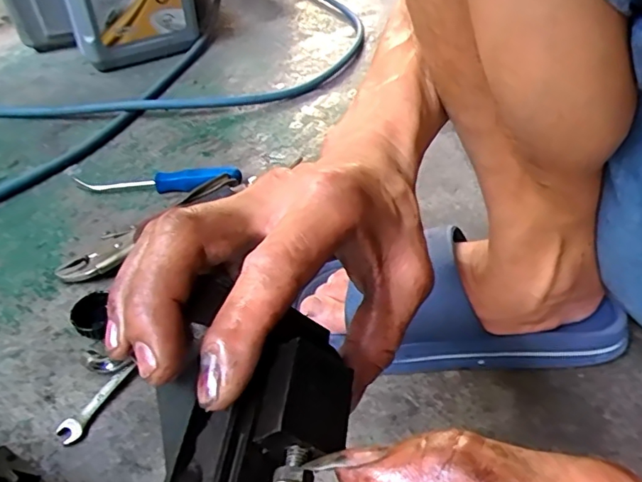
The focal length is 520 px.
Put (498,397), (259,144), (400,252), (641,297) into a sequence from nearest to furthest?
(400,252) → (641,297) → (498,397) → (259,144)

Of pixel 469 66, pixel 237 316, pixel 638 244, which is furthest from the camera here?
pixel 638 244

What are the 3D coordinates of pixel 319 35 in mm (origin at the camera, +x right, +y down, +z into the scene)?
(-2, -394, 1009)

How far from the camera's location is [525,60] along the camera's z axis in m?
0.205

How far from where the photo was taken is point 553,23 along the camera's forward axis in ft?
0.632

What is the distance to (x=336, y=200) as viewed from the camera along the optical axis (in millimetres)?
193

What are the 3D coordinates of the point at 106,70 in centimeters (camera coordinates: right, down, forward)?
(-36.1, -28.6, 88.1)

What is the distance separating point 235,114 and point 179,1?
29.7 cm

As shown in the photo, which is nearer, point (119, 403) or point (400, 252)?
point (400, 252)

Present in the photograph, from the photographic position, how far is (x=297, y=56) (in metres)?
0.944

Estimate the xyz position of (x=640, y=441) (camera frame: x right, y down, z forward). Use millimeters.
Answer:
(231, 144, 378)

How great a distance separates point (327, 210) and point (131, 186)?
491 mm

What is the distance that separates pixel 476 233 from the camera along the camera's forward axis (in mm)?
584

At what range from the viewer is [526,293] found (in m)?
0.375

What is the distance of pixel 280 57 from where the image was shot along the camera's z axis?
934mm

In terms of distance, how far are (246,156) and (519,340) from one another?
41.6 cm

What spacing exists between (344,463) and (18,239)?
53.8cm

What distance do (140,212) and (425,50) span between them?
0.434 m

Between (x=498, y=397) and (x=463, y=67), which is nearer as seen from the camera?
(x=463, y=67)

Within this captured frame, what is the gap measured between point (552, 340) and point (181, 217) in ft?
1.123

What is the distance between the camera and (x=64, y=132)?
742 mm

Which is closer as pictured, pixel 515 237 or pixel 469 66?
pixel 469 66

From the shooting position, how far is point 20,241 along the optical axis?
1.828 feet
